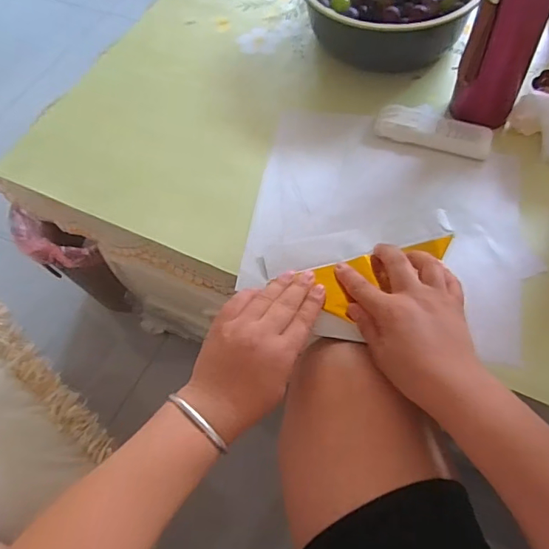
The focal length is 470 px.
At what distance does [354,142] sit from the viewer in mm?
526

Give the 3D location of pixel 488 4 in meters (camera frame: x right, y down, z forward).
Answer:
(0.194, -0.244, 0.415)

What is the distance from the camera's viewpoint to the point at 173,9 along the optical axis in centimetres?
68.7

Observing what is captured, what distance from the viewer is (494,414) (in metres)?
0.322

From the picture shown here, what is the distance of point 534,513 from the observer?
30.6 centimetres

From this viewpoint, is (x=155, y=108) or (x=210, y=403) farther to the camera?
(x=155, y=108)

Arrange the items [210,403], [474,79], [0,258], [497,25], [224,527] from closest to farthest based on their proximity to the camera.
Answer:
[210,403], [497,25], [474,79], [224,527], [0,258]

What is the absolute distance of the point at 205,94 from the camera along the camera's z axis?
0.591m

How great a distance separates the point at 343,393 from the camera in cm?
39.6

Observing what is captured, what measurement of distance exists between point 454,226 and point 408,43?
0.261 meters

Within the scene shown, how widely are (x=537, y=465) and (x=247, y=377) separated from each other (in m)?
0.216

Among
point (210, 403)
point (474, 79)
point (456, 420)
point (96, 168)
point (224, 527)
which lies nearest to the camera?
point (456, 420)

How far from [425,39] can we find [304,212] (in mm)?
279

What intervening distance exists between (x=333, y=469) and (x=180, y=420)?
0.133m

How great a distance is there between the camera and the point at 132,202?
21.22 inches

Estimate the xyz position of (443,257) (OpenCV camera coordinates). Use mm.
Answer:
(166, -17, 451)

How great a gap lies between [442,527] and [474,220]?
0.293 meters

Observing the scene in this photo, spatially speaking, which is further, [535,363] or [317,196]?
[317,196]

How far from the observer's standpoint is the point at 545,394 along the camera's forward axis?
38.5cm

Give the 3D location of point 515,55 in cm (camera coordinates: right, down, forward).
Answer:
(23.8, -21.6, 45.1)

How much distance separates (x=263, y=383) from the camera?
385mm

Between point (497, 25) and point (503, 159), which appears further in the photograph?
point (503, 159)

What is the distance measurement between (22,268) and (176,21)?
915 millimetres
